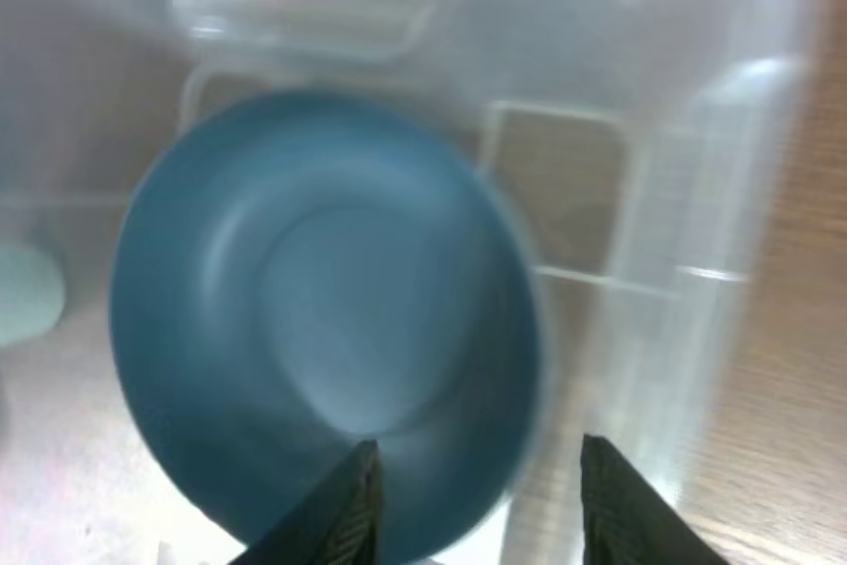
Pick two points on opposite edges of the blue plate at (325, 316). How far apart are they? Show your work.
Actual span: about 20.1 cm
Edges: (112, 292), (541, 354)
Span in the image = sqrt((541 - 112)^2 + (354 - 292)^2) = 433 px
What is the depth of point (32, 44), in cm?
30.5
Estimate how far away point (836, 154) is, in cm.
21.7
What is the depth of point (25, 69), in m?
0.308
